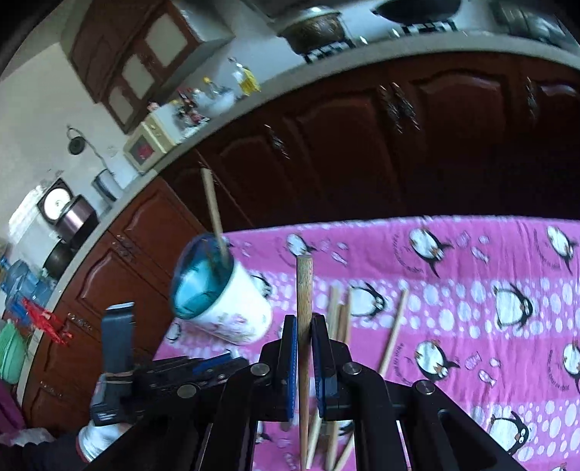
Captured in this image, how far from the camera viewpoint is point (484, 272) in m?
0.201

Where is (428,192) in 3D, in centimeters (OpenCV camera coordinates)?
(45.4, -15.6, 68.3)

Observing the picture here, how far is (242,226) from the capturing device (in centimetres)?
123.5

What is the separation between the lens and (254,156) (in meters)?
0.867

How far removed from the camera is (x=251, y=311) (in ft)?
1.011

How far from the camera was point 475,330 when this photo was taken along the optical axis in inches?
7.14

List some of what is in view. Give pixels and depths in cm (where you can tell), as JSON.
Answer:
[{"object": "cloth", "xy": [488, 297], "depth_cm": 18.9}, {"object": "cup", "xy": [219, 293]}, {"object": "single wooden chopstick", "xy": [303, 297]}]

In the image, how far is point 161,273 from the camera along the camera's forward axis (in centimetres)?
114.3

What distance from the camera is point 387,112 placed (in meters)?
0.564

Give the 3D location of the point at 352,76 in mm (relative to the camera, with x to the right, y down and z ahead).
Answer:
(162, -442, 522)

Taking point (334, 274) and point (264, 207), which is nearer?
point (334, 274)

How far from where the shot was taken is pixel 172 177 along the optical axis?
3.726 feet

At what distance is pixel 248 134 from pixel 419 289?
76.4cm

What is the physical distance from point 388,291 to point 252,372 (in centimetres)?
24.4

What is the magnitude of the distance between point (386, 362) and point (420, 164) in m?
0.627

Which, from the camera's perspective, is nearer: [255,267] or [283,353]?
[283,353]

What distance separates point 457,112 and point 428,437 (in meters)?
0.710

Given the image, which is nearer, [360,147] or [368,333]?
[368,333]
